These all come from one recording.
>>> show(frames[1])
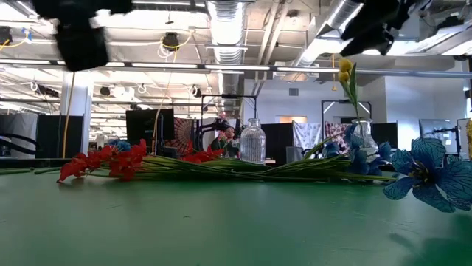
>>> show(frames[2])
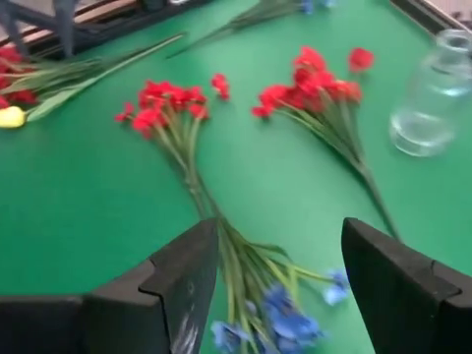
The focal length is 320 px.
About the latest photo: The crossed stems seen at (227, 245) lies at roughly 33.0cm from the camera.
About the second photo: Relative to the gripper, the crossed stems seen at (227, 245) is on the left.
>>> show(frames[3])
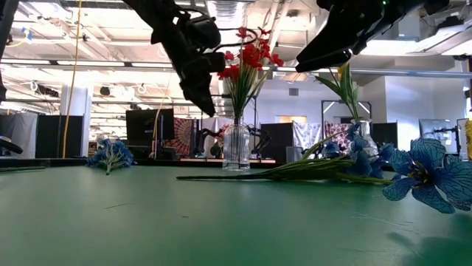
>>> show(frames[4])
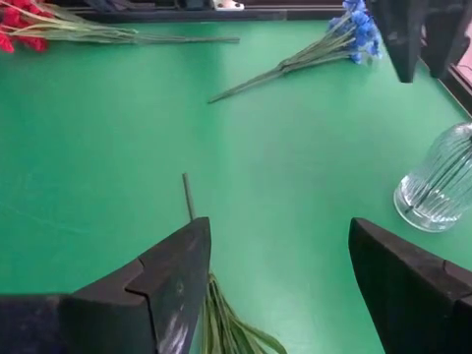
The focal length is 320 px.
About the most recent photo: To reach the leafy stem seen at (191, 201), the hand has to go left.
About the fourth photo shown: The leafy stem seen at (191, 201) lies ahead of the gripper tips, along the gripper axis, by 19.3cm.
